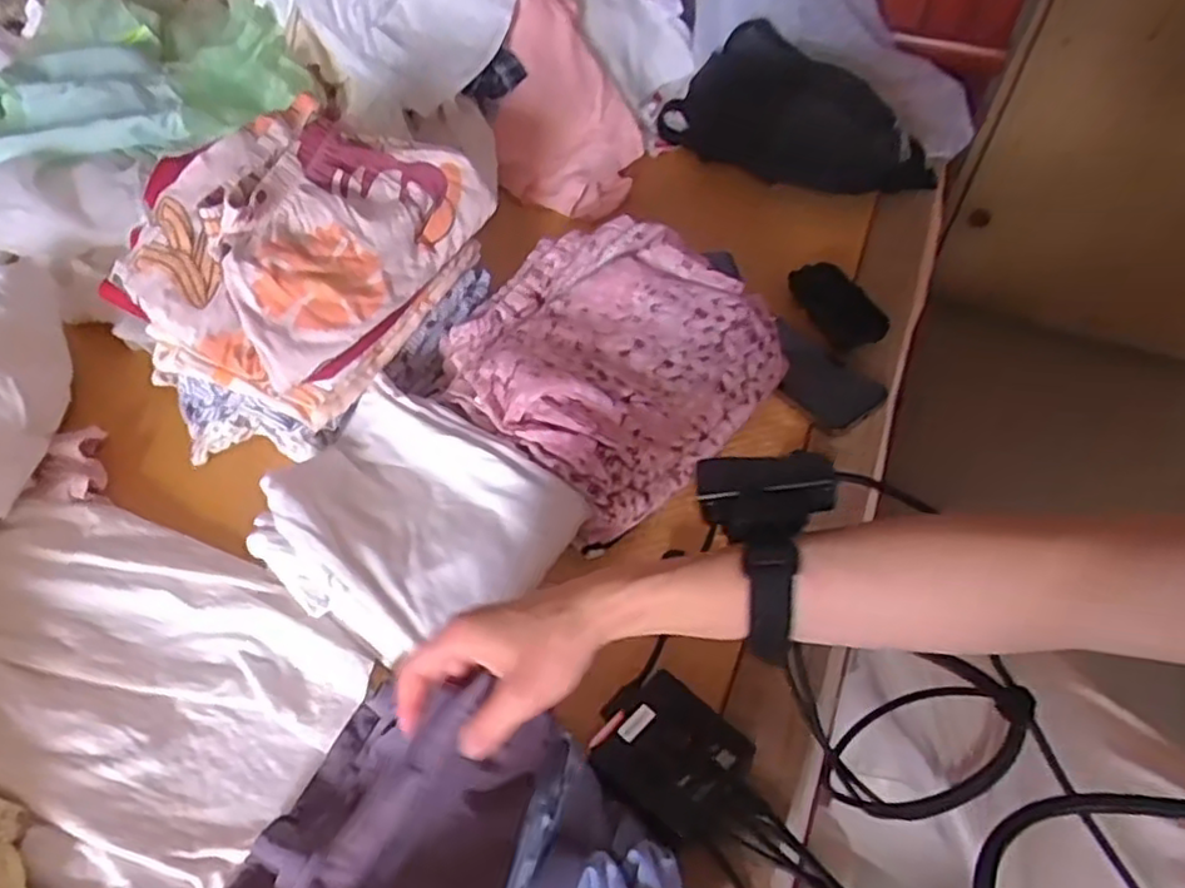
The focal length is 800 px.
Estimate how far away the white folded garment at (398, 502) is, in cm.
60.4
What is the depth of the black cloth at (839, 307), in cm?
77.9
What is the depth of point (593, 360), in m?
0.646
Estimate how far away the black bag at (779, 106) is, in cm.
90.7
